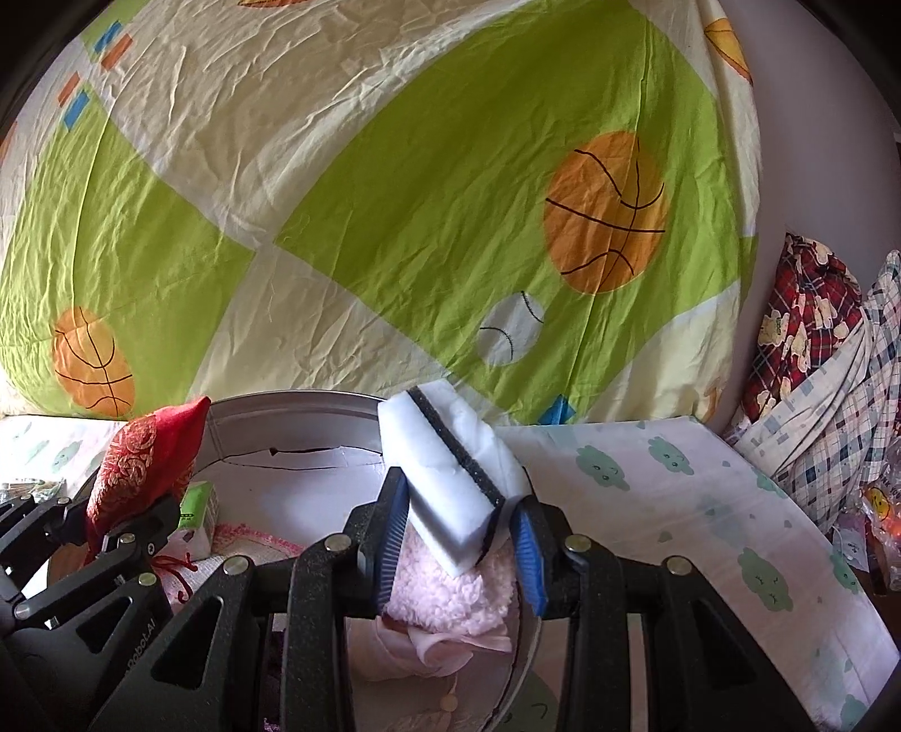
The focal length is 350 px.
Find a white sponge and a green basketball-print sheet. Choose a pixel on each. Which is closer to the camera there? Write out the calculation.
White sponge: at (467, 481), depth ≈ 9.7 cm
Green basketball-print sheet: at (508, 199), depth ≈ 25.7 cm
Comparison: 9.7 < 25.7
Closer: white sponge
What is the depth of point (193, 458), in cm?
12.2
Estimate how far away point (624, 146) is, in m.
0.234
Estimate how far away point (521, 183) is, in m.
0.251
